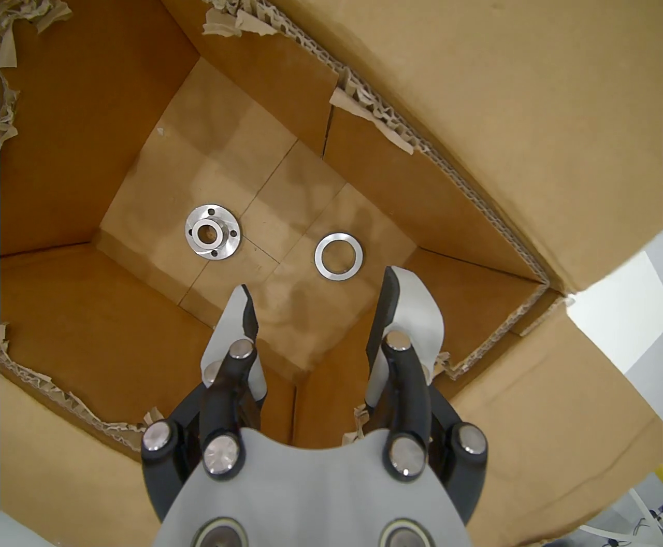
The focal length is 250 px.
depth reading for the round disc located at (212, 235) (inches): 10.6
the spot at pixel (424, 464) ↔ the round disc located at (212, 235) distance (inches): 10.6
the spot at pixel (424, 464) depth (inches): 2.2
more remote of the spot at pixel (430, 91) and the spot at pixel (539, 447): spot at pixel (539, 447)
the spot at pixel (549, 180)-to-spot at pixel (171, 279) depth gap (inches): 6.8
distance camera to the spot at pixel (561, 149) (inches): 4.0
